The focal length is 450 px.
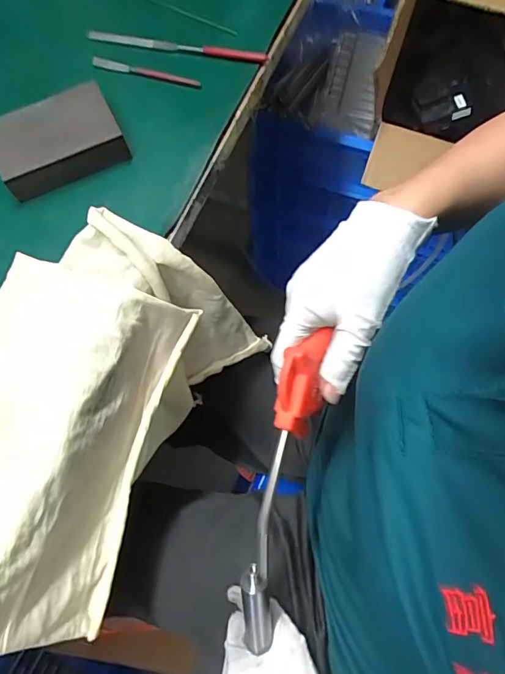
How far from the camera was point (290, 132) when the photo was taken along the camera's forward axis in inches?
26.92

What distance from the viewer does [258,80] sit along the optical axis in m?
0.401

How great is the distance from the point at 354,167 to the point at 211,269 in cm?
68.4

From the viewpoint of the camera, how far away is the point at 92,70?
16.24 inches

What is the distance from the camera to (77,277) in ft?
1.053

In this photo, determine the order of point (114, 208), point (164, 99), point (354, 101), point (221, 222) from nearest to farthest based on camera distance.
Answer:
point (114, 208) < point (164, 99) < point (354, 101) < point (221, 222)

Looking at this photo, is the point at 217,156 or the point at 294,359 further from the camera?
the point at 217,156

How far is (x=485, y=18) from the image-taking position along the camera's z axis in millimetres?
664

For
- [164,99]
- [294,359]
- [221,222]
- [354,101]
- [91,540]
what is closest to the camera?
[294,359]

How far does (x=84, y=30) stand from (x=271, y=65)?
0.600 feet

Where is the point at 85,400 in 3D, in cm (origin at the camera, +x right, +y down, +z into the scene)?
(-10.8, 4.1, 29.5)

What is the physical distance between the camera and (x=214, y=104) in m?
0.394

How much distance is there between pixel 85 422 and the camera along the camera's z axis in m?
0.296

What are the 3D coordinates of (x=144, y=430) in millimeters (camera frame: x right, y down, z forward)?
(-83, 71, 348)

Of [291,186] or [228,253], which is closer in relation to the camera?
[291,186]

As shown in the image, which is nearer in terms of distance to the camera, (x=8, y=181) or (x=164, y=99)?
(x=8, y=181)

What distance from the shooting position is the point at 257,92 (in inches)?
15.90

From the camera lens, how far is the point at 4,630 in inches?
10.65

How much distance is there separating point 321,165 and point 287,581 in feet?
1.951

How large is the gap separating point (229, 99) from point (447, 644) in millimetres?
399

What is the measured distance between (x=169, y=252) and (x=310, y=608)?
0.992 ft

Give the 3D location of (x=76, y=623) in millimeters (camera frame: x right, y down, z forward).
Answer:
(-122, 198, 315)

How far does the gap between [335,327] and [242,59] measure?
0.887ft
